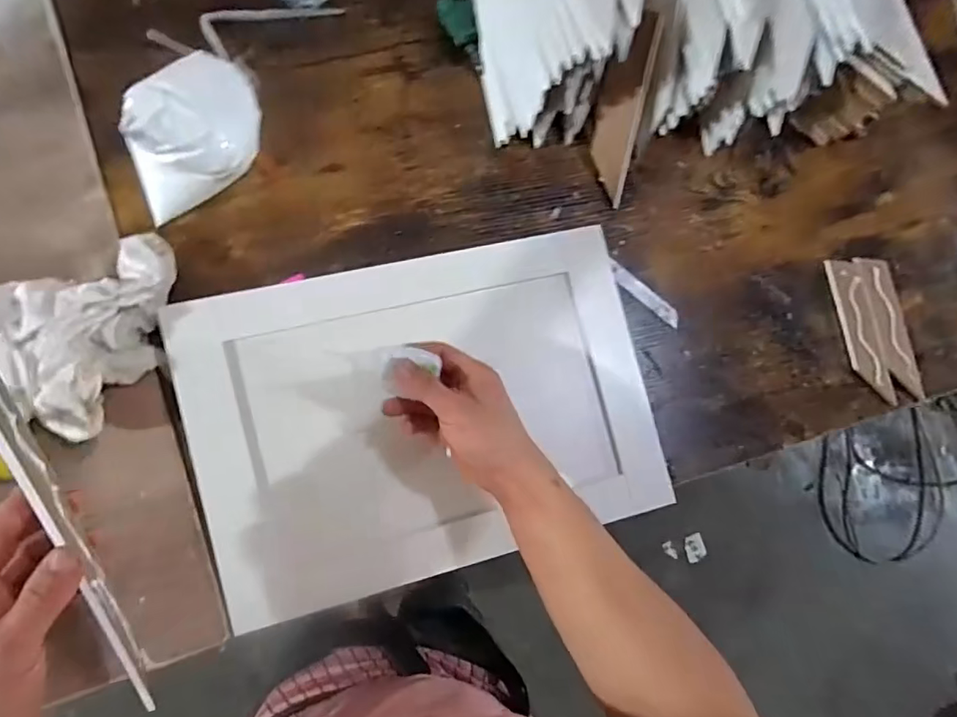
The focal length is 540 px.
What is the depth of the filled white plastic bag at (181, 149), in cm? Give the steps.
Edges: (132, 161), (257, 94)
True size ≈ 12.5 cm
Apparent size = √((257 - 132)² + (161 - 94)²) = 142 px
Distance = focal length × true size / apparent size = 540 × 12.5 / 142 = 47.5 cm
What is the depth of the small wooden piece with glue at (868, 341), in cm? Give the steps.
Edges: (854, 258), (896, 406)
True size ≈ 17.4 cm
Apparent size = √((896 - 854)² + (406 - 258)²) = 154 px
Distance = focal length × true size / apparent size = 540 × 17.4 / 154 = 61.0 cm
